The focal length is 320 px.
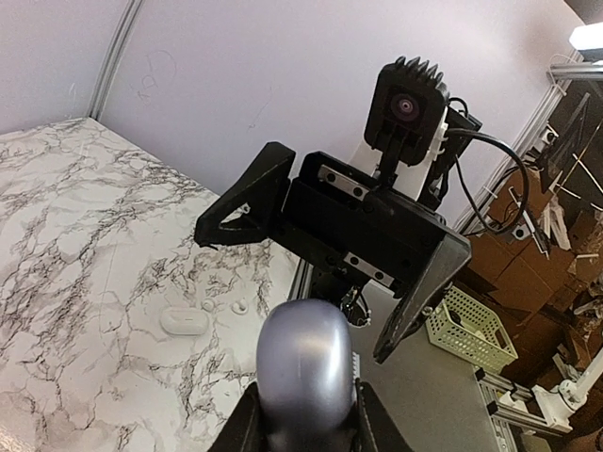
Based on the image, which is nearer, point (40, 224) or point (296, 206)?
point (296, 206)

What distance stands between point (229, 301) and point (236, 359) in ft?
0.36

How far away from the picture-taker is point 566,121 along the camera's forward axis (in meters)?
0.47

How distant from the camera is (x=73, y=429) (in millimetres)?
205

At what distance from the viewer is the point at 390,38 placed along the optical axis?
0.60 m

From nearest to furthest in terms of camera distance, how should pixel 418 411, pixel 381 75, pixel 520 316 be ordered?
1. pixel 381 75
2. pixel 418 411
3. pixel 520 316

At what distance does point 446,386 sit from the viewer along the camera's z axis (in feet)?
1.89

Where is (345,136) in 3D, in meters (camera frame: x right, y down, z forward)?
(0.087, -0.221, 0.703)

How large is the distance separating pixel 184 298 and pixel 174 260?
8.3 centimetres

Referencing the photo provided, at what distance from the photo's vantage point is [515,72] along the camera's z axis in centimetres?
58.2

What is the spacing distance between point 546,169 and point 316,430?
0.75 meters

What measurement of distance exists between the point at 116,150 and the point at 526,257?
2.48 metres

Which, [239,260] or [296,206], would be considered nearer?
[296,206]

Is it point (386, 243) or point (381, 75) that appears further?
point (386, 243)

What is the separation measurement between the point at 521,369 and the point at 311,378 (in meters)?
3.32

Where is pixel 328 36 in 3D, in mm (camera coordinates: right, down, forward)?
(47, -437, 616)

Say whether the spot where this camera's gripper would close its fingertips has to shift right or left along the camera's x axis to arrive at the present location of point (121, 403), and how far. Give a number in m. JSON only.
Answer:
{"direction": "left", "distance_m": 0.195}

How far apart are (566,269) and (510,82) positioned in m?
2.22

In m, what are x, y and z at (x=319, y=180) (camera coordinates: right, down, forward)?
(0.008, -0.034, 0.206)

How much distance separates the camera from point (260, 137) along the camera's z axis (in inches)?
28.53

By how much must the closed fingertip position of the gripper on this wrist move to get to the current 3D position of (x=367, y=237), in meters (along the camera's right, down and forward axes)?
(0.037, -0.050, 0.102)

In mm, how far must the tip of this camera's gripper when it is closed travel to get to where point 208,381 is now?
307

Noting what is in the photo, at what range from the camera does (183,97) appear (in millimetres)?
704

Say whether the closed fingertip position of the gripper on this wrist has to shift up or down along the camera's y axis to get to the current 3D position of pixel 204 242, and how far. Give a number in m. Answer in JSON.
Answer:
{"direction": "up", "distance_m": 0.048}

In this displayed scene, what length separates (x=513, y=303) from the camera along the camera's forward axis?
2.11 m

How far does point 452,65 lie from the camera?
0.60 meters

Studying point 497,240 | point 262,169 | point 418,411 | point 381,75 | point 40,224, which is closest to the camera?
point 381,75
